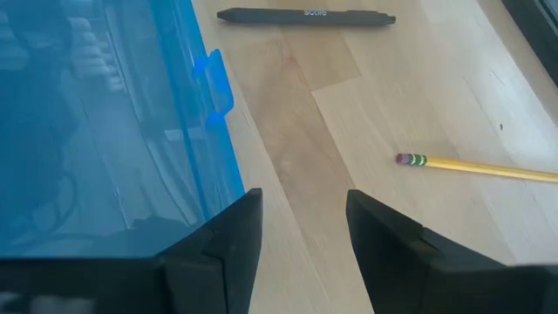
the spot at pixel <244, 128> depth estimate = 18.5 cm
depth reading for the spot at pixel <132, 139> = 16.6 cm
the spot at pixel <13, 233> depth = 13.9 cm
